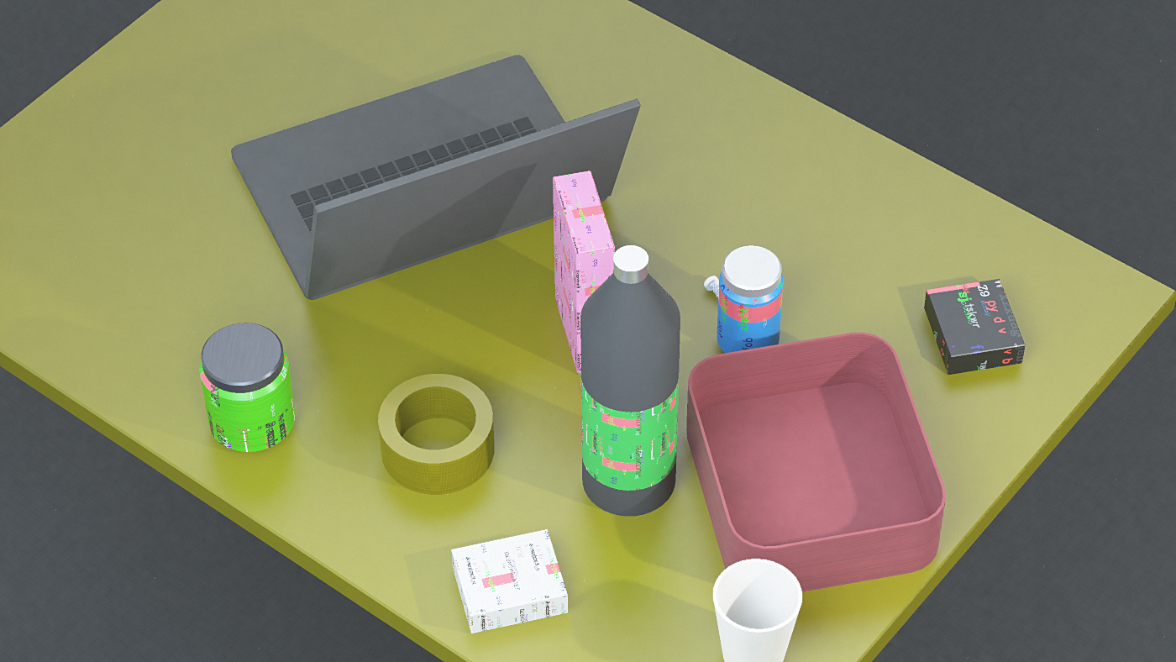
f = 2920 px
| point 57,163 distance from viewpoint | 3.0 metres |
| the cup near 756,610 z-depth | 2.6 metres |
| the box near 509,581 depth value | 2.6 metres |
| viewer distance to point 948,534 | 2.7 metres |
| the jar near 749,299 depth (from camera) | 2.8 metres |
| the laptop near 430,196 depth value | 2.8 metres |
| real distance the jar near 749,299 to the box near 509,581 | 0.4 metres |
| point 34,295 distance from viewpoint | 2.9 metres |
